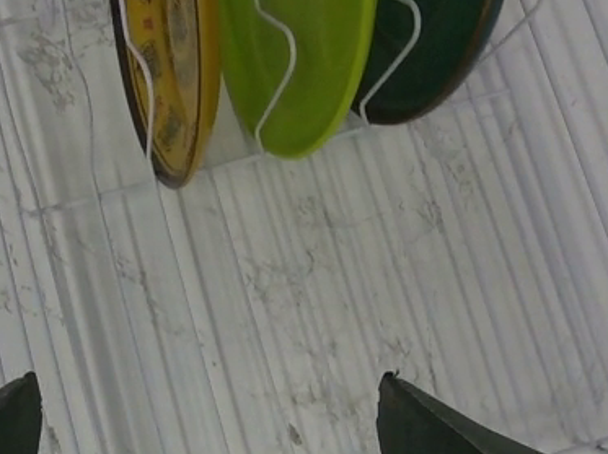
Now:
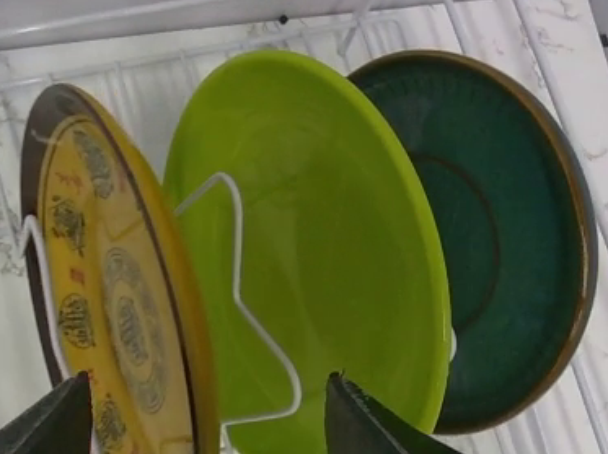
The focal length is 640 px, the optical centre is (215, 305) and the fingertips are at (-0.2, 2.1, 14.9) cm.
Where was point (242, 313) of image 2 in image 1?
[259, 16]
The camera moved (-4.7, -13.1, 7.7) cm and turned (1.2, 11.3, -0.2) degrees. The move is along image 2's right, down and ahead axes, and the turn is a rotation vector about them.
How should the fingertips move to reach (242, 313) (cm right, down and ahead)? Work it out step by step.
Match in image 1: (259, 16)
Lens distortion: small
Corrected for the turn = (259, 16) rotated by (-1.2, -11.3, 0.2) degrees = (133, 30)
Disparity in y = 30 - 313 = -283 px
Pixels from centre = 30 - 305 = -275 px
Depth = (focal length * move down - pixels from centre * move ahead) / disparity = (640 * (-13.1) - (-275) * 7.7) / (-283) = (-8384 - (-2117.5)) / (-283) = -6266.5 / (-283) = 22.1 cm
Right of the camera = (x - centre x) * depth / focal length = (242 - 215) * 22.1 / 640 = 0.9 cm
Down from the camera = (y - centre y) * depth / focal length = (313 - 305) * 22.1 / 640 = 0.3 cm
From the fingertips = (right, down, depth) - fingertips = (0.9, 0.3, 22.1) - (-0.2, 2.1, 14.9) = (1.1, -1.8, 7.2) cm
Would the fingertips close on that exact spot? no
